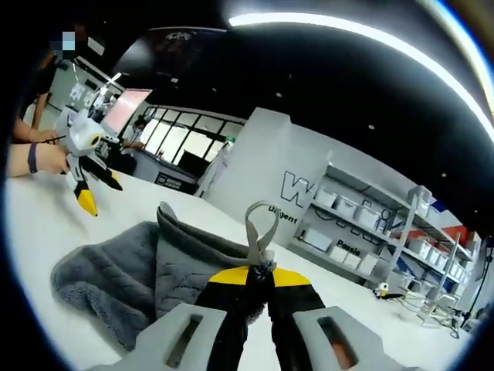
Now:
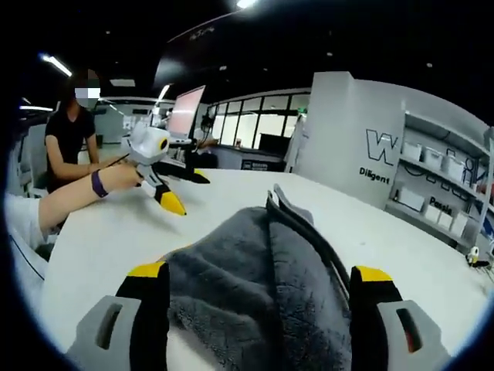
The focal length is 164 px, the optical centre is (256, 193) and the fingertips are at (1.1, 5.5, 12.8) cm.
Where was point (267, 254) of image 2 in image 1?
[154, 265]
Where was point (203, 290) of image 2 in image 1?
[106, 283]
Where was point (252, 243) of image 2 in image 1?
[148, 254]
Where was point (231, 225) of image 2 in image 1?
[133, 235]
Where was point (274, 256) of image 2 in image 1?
[158, 268]
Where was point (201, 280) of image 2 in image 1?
[104, 275]
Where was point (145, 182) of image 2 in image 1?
[70, 173]
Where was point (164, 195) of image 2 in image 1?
[83, 192]
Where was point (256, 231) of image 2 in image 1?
[152, 244]
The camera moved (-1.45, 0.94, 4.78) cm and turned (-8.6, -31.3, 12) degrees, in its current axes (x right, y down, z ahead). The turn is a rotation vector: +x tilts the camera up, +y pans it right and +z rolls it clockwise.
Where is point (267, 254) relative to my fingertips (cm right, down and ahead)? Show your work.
Match in image 1: (154, 265)
Lens distortion: too large to triangulate
Estimated depth ≈ 22.6 cm
Right of the camera ≈ 1.6 cm
Down from the camera ≈ 8.9 cm
From the fingertips = (right, down, depth) − fingertips = (1.6, 8.9, 22.6) − (1.1, 5.5, 12.8) = (0.5, 3.4, 9.8) cm
Between the fingers? no
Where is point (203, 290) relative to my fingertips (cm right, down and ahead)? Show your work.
Match in image 1: (106, 283)
Lens distortion: too large to triangulate
Estimated depth ≈ 13.3 cm
Right of the camera ≈ -5.1 cm
Down from the camera ≈ 9.4 cm
From the fingertips = (right, down, depth) − fingertips = (-5.1, 9.4, 13.3) − (1.1, 5.5, 12.8) = (-6.2, 3.9, 0.5) cm
Between the fingers? no
